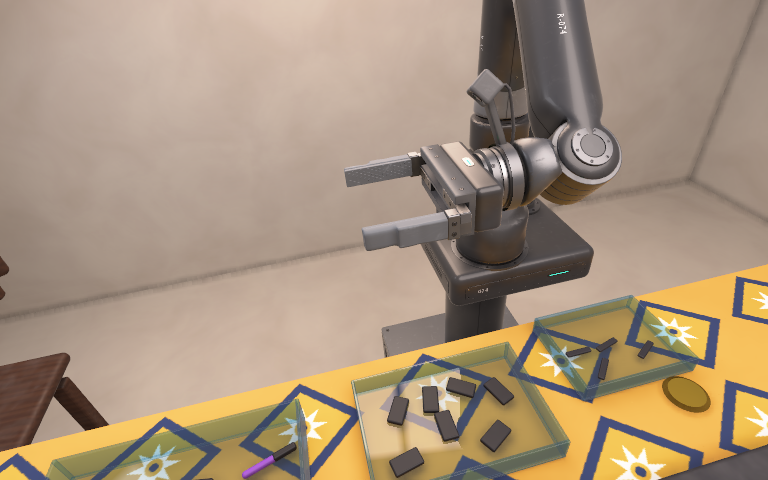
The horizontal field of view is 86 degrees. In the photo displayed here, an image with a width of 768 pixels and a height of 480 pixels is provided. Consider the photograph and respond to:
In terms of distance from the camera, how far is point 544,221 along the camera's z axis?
3.331 feet

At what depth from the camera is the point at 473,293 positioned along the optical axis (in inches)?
35.43

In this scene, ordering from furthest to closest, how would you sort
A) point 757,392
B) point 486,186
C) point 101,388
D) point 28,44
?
point 101,388
point 28,44
point 757,392
point 486,186

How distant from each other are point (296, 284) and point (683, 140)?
7.921 ft

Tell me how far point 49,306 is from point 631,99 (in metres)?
3.24

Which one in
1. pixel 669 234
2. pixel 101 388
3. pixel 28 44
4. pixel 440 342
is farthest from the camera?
pixel 669 234

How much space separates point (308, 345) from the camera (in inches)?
71.34

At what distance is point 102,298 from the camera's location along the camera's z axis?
2171 millimetres

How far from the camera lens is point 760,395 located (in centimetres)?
69.8

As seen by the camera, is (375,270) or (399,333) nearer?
(399,333)

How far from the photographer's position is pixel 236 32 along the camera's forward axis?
5.382 ft

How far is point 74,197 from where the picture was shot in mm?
1851

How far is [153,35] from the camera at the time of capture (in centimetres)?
158.3

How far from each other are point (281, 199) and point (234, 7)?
85.1cm

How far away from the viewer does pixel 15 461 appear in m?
0.70

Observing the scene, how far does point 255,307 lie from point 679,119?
101.11 inches

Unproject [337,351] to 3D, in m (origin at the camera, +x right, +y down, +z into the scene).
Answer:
(-0.198, 0.476, 1.773)

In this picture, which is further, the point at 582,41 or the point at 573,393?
the point at 573,393

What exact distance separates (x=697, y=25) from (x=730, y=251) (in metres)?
1.15

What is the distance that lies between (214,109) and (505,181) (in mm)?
1697

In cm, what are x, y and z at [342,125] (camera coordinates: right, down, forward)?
(-19.5, -53.8, 195.0)

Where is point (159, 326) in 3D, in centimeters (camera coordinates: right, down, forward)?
(-106.7, 41.1, 197.5)

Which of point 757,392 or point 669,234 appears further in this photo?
point 669,234
